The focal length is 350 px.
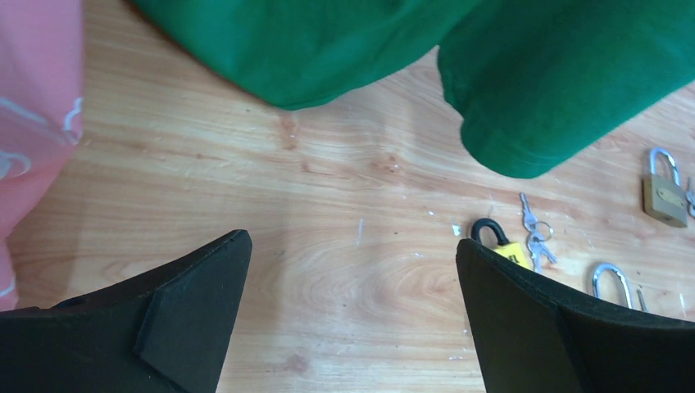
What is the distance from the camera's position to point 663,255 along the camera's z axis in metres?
0.422

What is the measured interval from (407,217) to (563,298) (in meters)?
0.215

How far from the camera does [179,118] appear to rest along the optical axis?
0.246 metres

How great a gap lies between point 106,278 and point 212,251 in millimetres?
141

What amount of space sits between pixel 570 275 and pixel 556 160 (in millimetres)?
231

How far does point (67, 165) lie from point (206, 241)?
9.4 cm

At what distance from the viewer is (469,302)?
0.431 ft

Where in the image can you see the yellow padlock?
[501, 246]

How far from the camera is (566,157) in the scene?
0.182 metres

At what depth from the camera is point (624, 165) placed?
0.436m

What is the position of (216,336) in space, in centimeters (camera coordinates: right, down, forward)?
(-4.5, 4.5, 11.5)

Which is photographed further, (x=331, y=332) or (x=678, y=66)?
(x=331, y=332)

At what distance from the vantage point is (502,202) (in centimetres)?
34.4

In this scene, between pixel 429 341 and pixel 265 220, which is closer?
pixel 265 220

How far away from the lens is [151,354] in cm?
7.9

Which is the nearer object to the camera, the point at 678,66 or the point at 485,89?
the point at 678,66

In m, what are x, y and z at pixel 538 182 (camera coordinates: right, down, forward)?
(0.194, -0.018, 0.369)

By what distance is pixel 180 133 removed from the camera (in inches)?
9.61
